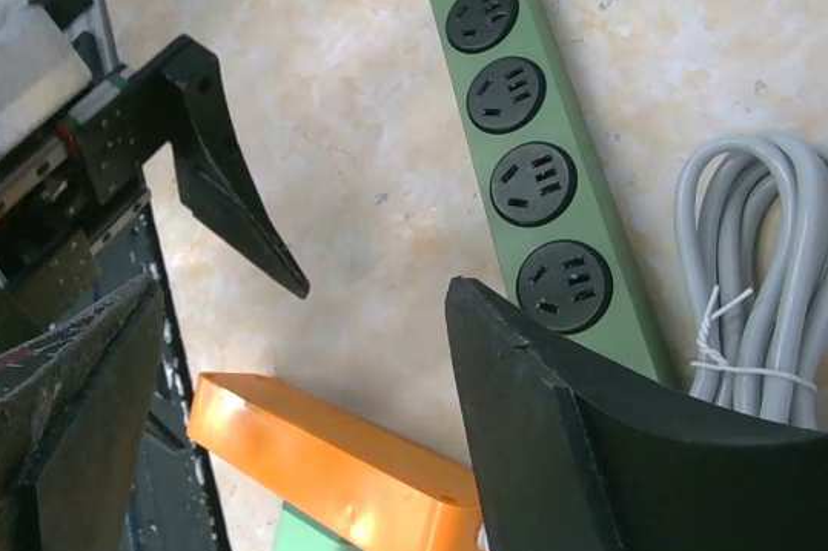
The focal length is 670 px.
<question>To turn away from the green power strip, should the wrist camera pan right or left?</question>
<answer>Left.</answer>
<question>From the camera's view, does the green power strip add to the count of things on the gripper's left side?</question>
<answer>No.</answer>
